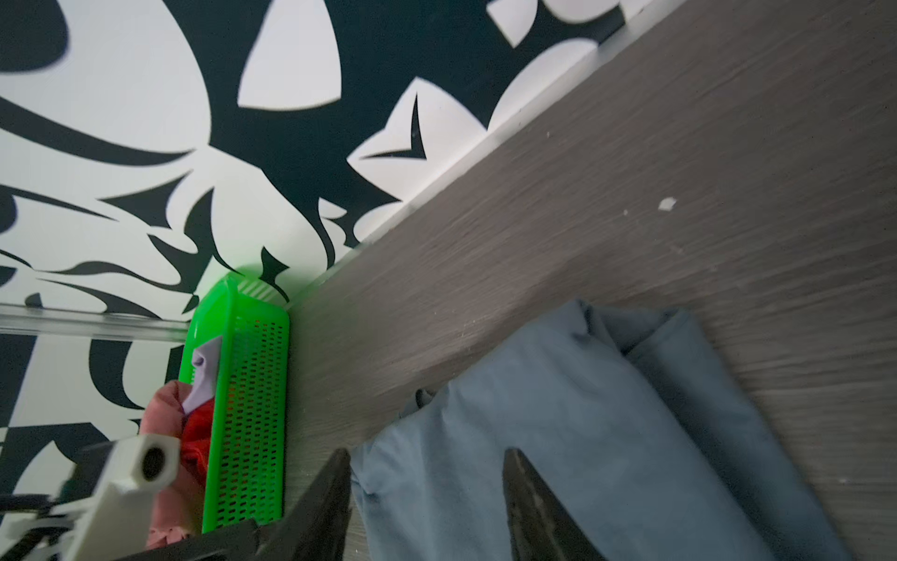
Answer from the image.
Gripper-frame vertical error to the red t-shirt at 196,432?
It's 22.5 cm down.

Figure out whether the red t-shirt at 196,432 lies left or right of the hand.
My answer: left.

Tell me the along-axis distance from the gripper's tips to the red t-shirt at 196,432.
Approx. 19.7 cm.

